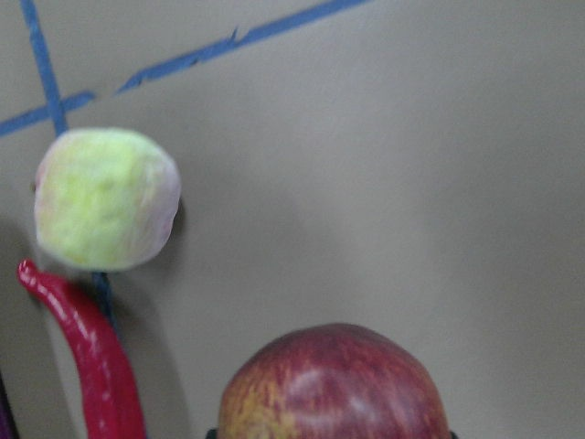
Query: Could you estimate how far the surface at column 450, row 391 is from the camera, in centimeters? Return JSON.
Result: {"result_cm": 25.0}
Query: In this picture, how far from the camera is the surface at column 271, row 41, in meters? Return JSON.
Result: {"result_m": 0.282}
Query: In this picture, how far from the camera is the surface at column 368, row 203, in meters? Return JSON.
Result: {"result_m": 0.266}
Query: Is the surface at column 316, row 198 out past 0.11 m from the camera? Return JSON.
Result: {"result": true}
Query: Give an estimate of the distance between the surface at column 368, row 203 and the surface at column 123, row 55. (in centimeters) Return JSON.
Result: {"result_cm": 19.3}
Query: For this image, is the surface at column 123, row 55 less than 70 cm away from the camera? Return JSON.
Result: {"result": true}
